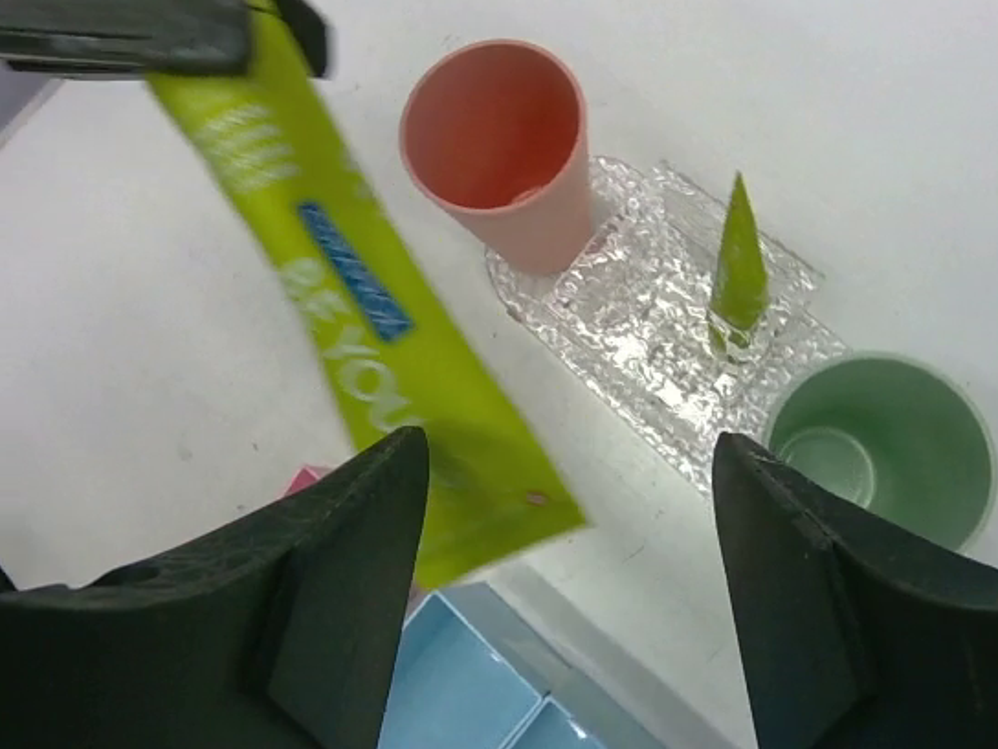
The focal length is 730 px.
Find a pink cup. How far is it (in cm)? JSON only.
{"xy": [494, 122], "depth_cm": 38.6}
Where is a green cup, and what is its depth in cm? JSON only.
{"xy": [872, 424], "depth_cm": 36.2}
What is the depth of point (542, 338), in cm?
44.1
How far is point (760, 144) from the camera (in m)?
0.444
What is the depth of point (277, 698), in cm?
7.8
